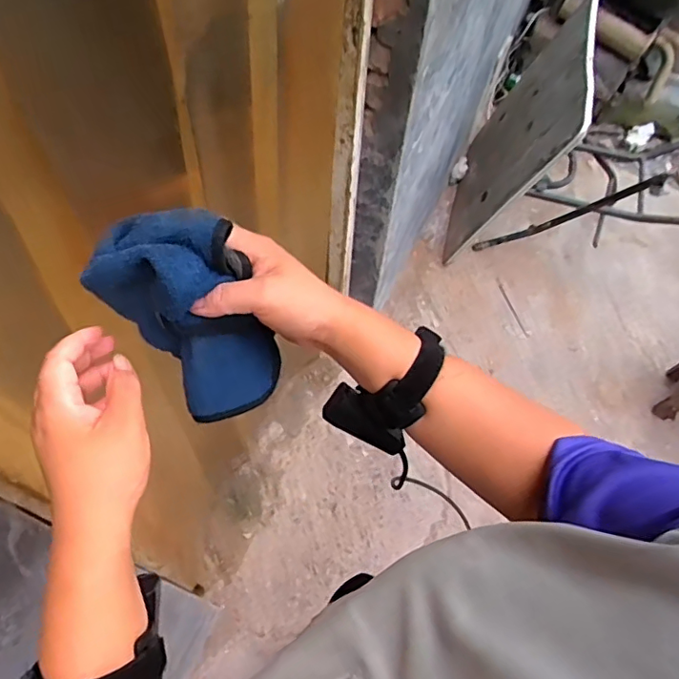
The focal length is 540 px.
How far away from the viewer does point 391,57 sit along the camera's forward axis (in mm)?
890

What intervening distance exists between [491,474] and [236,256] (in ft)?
0.79

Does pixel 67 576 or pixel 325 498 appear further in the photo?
pixel 325 498

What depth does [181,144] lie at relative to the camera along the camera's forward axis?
50.7 cm

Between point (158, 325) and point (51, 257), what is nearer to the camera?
point (158, 325)

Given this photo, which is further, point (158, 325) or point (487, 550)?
point (158, 325)

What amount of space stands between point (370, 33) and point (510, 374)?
1.01 metres

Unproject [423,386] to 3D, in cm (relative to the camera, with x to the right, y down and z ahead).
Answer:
(6.1, 3.4, 38.9)

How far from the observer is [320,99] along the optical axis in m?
0.79

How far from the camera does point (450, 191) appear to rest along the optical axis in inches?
75.31

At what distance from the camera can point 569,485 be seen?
0.34 metres

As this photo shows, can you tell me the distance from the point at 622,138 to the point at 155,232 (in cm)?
222.2

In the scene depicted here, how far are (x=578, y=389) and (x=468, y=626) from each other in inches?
55.77

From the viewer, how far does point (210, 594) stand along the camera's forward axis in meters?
1.21

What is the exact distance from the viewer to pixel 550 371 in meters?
1.56

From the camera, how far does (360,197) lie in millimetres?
1157

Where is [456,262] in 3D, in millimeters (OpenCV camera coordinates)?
(376, -248, 1718)

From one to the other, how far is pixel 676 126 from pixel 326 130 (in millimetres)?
1778

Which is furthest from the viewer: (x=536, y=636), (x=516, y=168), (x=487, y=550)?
(x=516, y=168)

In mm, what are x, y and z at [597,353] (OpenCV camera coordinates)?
(758, 40, 1578)

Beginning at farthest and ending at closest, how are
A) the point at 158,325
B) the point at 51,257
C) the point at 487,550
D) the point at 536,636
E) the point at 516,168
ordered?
the point at 516,168 → the point at 51,257 → the point at 158,325 → the point at 487,550 → the point at 536,636

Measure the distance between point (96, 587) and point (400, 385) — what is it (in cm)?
22.7

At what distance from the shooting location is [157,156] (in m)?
0.48
